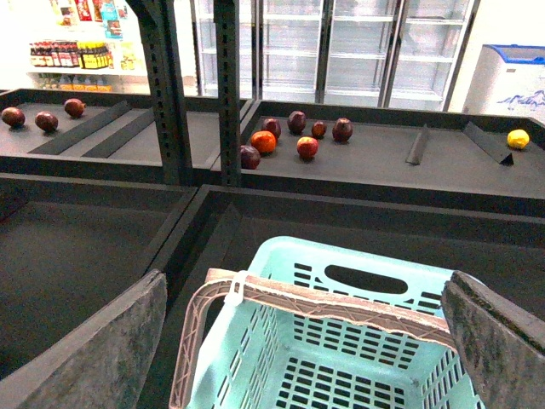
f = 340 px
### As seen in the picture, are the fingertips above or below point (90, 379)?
Above

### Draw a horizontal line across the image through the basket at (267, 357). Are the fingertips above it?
Yes

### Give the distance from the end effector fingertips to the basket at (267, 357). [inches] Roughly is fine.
About 17 inches

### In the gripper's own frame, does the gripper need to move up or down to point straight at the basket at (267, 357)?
Down

